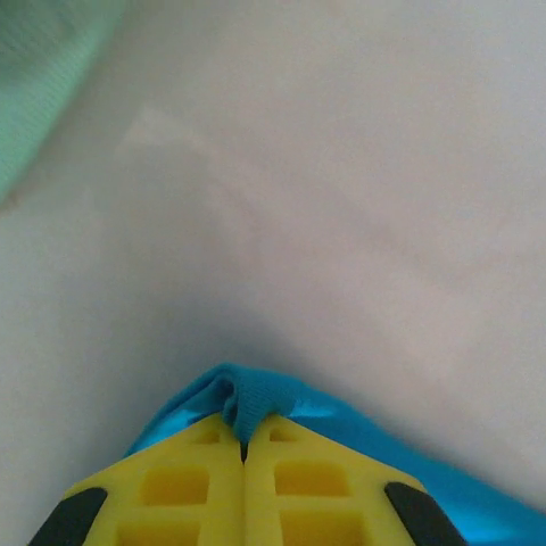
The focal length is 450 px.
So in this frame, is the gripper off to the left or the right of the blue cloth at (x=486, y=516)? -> left
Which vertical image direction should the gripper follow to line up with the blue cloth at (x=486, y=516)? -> down
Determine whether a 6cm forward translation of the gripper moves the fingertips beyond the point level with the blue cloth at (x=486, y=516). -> yes
